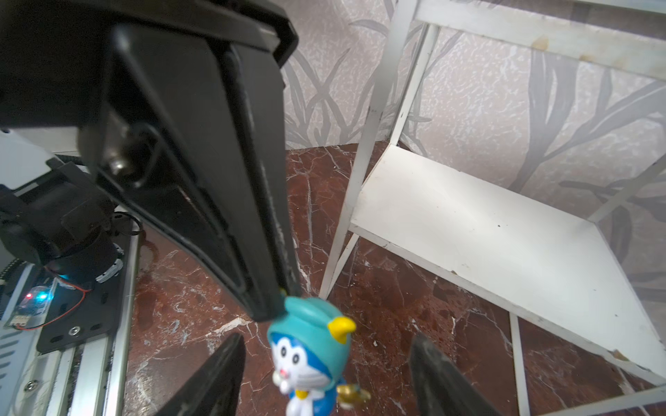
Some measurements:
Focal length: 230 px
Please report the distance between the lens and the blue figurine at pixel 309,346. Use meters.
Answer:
It's 0.069 meters away.
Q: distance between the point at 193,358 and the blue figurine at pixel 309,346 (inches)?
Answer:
The distance is about 11.6 inches.
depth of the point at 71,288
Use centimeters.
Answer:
30.6 centimeters, roughly.
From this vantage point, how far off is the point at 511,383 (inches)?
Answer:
It's 12.4 inches away.
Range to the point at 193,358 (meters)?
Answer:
0.283 meters from the camera.
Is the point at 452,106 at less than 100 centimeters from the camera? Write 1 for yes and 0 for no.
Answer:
1
